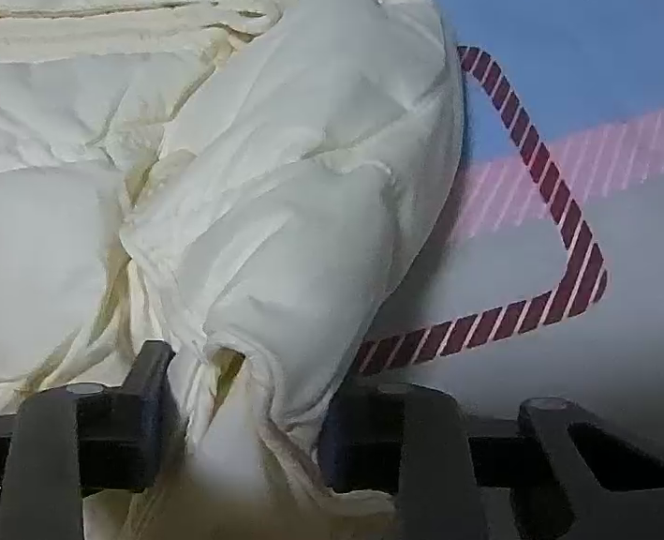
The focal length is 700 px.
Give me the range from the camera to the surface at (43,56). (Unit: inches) Depth: 8.1 inches.
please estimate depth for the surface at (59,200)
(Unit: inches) The depth is 6.3 inches.
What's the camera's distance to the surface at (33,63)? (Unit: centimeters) Depth: 19.8 centimeters.
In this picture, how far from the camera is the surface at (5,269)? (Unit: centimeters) Somewhere near 15.4 centimeters.
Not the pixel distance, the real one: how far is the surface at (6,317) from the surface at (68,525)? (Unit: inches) ~3.9 inches
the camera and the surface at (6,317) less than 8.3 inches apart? Yes
